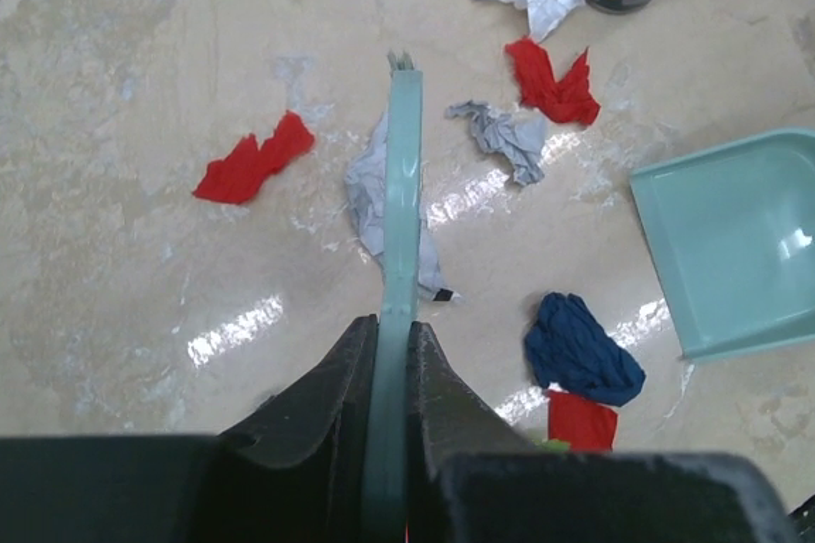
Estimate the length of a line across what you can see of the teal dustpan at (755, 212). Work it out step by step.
True size: about 14.5 cm
Endpoints: (735, 143), (792, 341)
Size in pixels = sqrt((792 - 735)^2 + (341 - 143)^2) = 206 px
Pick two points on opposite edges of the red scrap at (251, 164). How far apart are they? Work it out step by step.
True size: about 8.3 cm
Endpoints: (206, 199), (303, 125)
Size in pixels = sqrt((303 - 206)^2 + (199 - 125)^2) = 122 px
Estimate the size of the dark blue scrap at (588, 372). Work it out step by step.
True size: about 7.7 cm
Endpoints: (538, 316), (617, 405)
Size in pixels = sqrt((617 - 538)^2 + (405 - 316)^2) = 119 px
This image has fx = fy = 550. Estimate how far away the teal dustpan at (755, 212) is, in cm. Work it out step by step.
Depth = focal length * true size / size in pixels = 550 * 14.5 / 206 = 38.7 cm
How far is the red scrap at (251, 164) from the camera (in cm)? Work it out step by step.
Depth = focal length * true size / size in pixels = 550 * 8.3 / 122 = 37.4 cm
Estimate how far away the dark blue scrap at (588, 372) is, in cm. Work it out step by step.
Depth = focal length * true size / size in pixels = 550 * 7.7 / 119 = 35.6 cm
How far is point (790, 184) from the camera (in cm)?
39.9
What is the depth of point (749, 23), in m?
0.438
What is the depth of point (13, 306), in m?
0.352
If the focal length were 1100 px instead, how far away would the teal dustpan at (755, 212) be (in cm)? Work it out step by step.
Depth = focal length * true size / size in pixels = 1100 * 14.5 / 206 = 77.4 cm
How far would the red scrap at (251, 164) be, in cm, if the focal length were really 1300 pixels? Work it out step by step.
Depth = focal length * true size / size in pixels = 1300 * 8.3 / 122 = 88.4 cm
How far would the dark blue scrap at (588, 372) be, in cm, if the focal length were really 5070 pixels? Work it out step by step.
Depth = focal length * true size / size in pixels = 5070 * 7.7 / 119 = 328.1 cm
